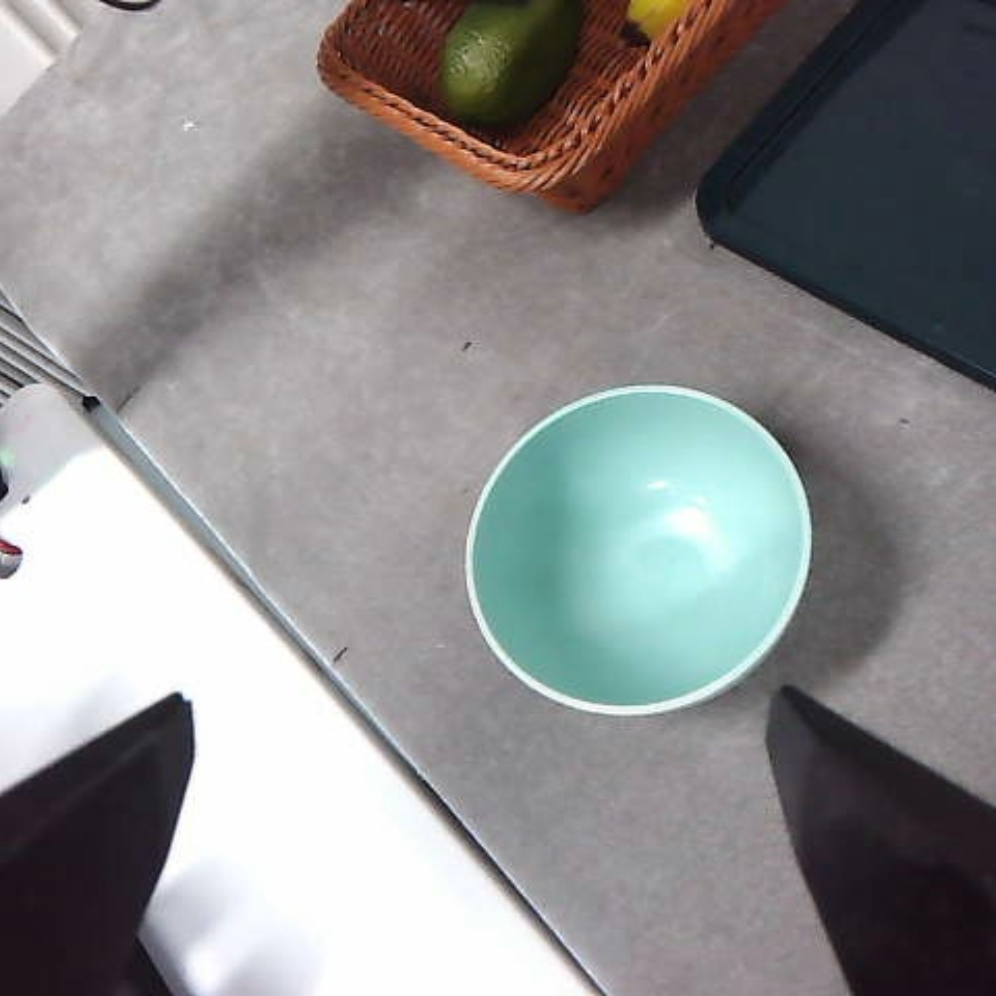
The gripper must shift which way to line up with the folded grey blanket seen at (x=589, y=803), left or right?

Folded grey blanket not visible.

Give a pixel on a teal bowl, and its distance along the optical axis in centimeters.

(x=640, y=546), 36.9 centimeters

